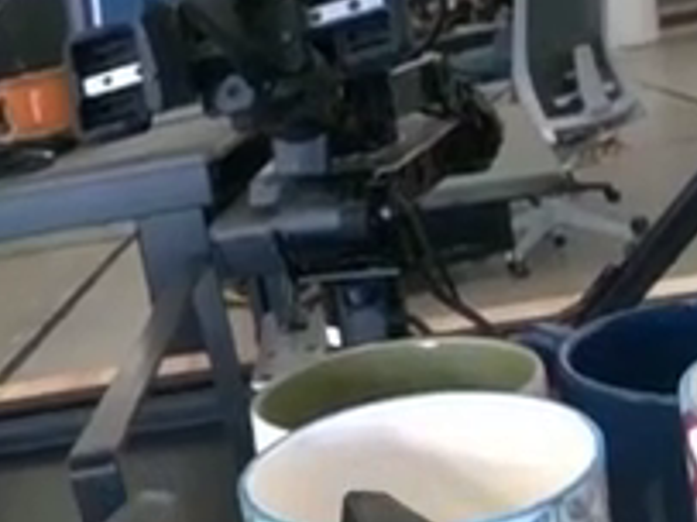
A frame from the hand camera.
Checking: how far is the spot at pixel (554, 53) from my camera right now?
3594 millimetres from the camera.
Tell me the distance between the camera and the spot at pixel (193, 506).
It's 658 millimetres away.
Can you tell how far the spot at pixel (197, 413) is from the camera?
Estimated at 776 millimetres.
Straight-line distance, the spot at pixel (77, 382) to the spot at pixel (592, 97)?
Looks like 3090 millimetres.
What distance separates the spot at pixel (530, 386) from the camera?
Around 360 millimetres.
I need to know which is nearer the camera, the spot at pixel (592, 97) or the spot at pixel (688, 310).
The spot at pixel (688, 310) is closer to the camera.
